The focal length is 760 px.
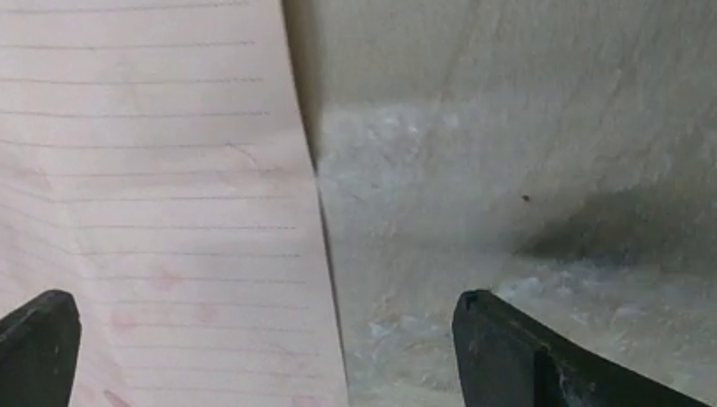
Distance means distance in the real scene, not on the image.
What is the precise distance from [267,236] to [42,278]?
3.63 inches

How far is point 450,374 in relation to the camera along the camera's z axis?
190 mm

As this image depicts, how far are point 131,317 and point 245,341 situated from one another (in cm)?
4.0

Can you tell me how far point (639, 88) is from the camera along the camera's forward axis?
139 mm

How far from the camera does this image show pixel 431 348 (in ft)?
0.617

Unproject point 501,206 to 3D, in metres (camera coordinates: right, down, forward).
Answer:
(0.029, 0.001, 0.161)

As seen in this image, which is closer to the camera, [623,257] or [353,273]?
[623,257]

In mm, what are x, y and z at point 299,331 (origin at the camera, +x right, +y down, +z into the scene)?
(-16, 34, 201)

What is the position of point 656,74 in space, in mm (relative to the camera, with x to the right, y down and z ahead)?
(51, -22, 137)

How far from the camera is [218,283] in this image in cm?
20.4

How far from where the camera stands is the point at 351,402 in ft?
0.684

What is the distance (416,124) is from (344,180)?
0.075 ft

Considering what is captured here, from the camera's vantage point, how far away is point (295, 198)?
18.0cm

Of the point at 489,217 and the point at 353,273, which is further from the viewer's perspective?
the point at 353,273

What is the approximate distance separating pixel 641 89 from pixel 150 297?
0.471 feet

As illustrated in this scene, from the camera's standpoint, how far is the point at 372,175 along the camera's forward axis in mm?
168

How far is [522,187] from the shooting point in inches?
6.18

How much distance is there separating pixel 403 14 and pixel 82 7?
79mm

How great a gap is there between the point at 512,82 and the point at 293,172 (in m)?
0.054

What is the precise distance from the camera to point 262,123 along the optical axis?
17.0 cm
